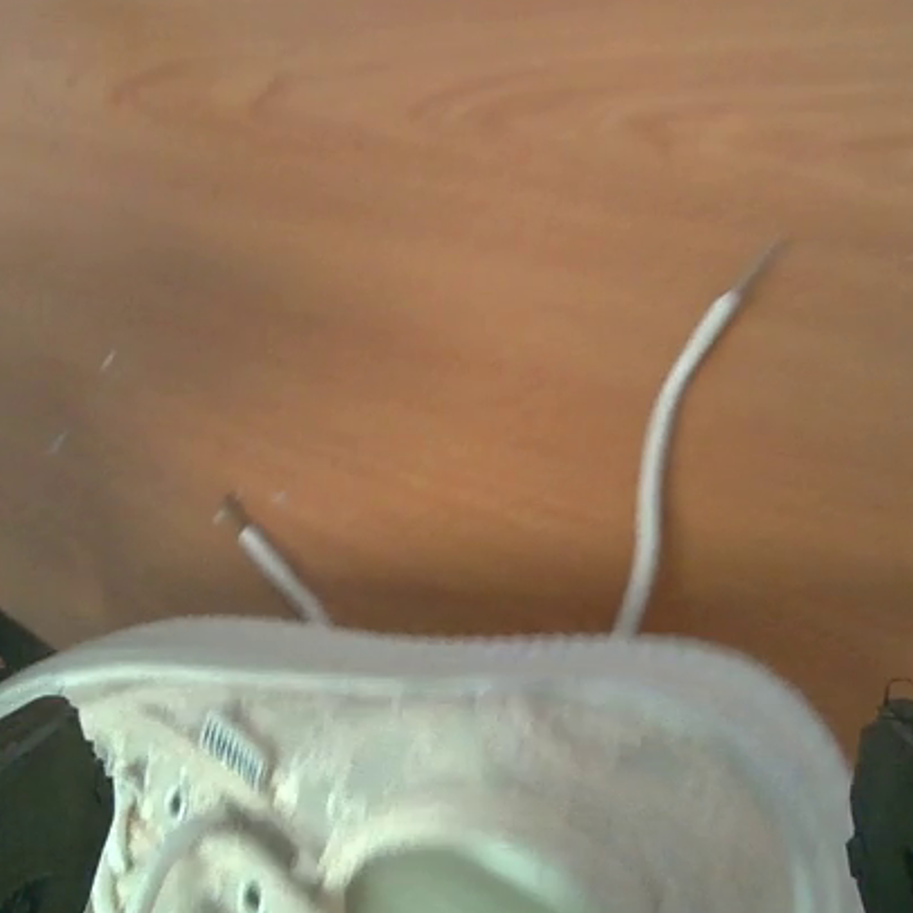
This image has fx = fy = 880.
If the shoe at 268,788 were pushed straight toward the ribbed pale sole at 698,686, which way would it move from the camera's view, right or left? Return JSON.
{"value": "right"}

Does nudging the shoe at 268,788 on its left side, as the camera sees it, move it farther or closer, relative to the ribbed pale sole at 698,686? Return JSON.
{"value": "closer"}

